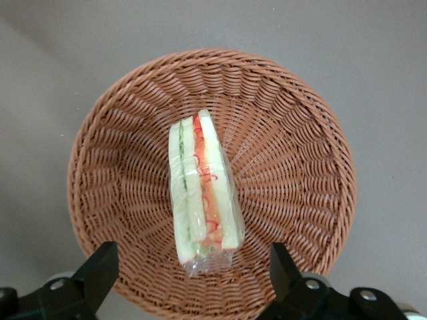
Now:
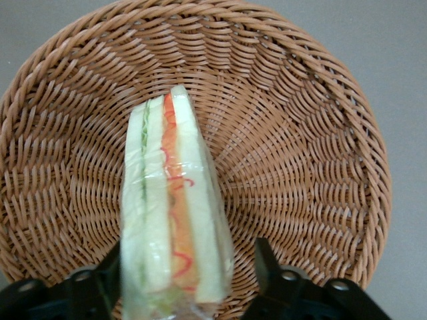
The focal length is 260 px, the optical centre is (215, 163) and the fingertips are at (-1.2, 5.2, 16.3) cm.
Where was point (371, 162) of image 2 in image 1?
[341, 161]
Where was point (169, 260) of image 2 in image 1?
[205, 223]
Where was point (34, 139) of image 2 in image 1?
[100, 149]
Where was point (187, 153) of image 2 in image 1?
[212, 158]
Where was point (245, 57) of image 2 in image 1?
[251, 88]
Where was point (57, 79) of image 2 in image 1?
[120, 107]
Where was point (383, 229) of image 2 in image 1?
[351, 208]
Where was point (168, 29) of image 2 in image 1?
[197, 71]
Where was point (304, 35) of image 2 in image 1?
[292, 76]
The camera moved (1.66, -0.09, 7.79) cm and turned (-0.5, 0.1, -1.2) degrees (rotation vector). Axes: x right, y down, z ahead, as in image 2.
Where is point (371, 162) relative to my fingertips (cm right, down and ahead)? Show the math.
Match in image 1: (341, 161)
Lens distortion: small
Without the rotation = (341, 161) rotated by (0.5, -0.1, 1.2) degrees = (340, 161)
Shift in x = 340 − 371 = -31 px
Pixels from centre = 340 − 215 = 125 px
Depth = (focal length × move right − pixels from centre × move ahead) ÷ shift = (260 × 1.66 − 125 × 7.79) ÷ (-31) = (431.6 − 973.75) ÷ (-31) = -542.15 ÷ (-31) = 17.5 cm
Right of the camera ≈ 10.7 cm
Down from the camera ≈ -0.1 cm
From the fingertips = (right, down, depth) − fingertips = (10.7, -0.1, 17.5) − (-1.2, 5.2, 16.3) = (11.9, -5.3, 1.2) cm
Would closing now pinch that exact spot? no
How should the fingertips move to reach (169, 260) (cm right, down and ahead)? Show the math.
Match in image 1: (205, 223)
Lens distortion: small
Without the rotation = (205, 223) rotated by (0.5, -0.1, 1.2) degrees = (203, 220)
Shift in y = 220 − 260 = -40 px
Pixels from centre = 220 − 163 = 57 px
Depth = (focal length × move down − pixels from centre × move ahead) ÷ shift = (260 × (-0.09) − 57 × 7.79) ÷ (-40) = (-23.4 − 444.03) ÷ (-40) = -467.43 ÷ (-40) = 11.7 cm
Right of the camera = (x − centre x) × depth ÷ focal length = (169 − 215) × 11.7 ÷ 260 = -2.1 cm
Down from the camera = (y − centre y) × depth ÷ focal length = (260 − 163) × 11.7 ÷ 260 = 4.4 cm
From the fingertips = (right, down, depth) − fingertips = (-2.1, 4.4, 11.7) − (-1.2, 5.2, 16.3) = (-0.9, -0.8, -4.6) cm
Would closing now pinch that exact spot? maybe
